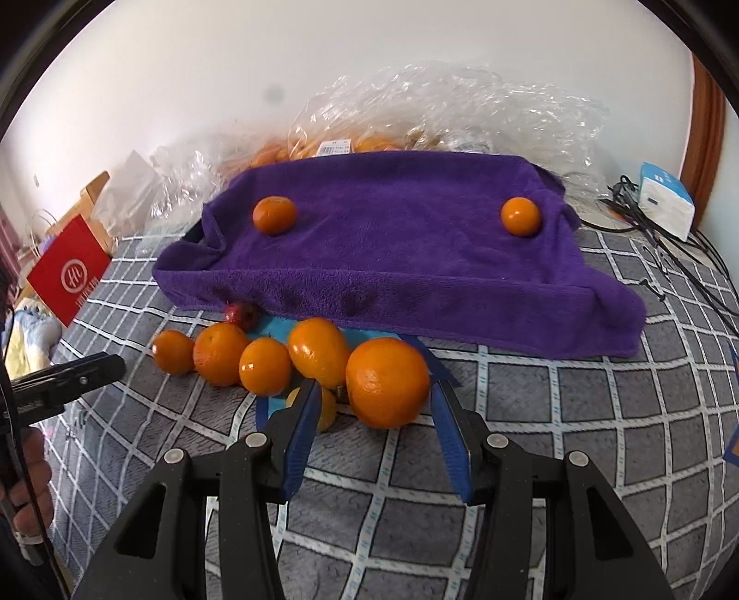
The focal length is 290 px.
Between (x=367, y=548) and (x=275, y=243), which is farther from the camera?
(x=275, y=243)

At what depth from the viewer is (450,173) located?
26.8cm

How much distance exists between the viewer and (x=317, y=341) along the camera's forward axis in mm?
141

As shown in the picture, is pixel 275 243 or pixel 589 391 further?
pixel 275 243

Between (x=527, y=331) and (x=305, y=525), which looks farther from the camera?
(x=527, y=331)

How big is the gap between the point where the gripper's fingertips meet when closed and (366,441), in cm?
2.6

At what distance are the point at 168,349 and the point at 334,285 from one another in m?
0.12

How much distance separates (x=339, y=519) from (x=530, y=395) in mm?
113

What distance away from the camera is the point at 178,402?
0.15 meters

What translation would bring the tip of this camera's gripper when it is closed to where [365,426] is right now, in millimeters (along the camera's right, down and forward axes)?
(-6, 20, 6)

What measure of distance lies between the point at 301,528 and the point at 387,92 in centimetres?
43.6

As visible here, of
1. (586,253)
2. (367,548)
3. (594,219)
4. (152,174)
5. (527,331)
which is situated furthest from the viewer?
(152,174)

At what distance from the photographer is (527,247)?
0.20 m

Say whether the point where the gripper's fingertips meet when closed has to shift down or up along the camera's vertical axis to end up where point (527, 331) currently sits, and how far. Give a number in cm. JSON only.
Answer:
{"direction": "up", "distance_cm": 2.7}

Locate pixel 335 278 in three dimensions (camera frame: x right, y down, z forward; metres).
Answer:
(-0.021, -0.019, 0.152)

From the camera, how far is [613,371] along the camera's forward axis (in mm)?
125

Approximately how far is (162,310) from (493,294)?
0.877ft

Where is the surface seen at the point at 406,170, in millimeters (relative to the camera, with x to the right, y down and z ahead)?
(34, -156, 279)

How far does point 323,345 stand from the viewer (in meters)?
0.14

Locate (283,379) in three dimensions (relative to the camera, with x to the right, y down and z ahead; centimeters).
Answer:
(-4.7, 3.4, 14.0)

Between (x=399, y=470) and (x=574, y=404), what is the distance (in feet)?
0.33

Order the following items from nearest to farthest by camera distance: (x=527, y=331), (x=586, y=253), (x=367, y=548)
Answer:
(x=367, y=548), (x=527, y=331), (x=586, y=253)

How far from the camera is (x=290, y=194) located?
0.30 m

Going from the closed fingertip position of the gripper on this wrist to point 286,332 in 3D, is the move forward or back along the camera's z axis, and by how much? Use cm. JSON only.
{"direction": "forward", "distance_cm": 4.8}

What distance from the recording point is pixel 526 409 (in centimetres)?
12.6

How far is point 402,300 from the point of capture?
0.495 feet

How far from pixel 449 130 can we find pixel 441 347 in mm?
294
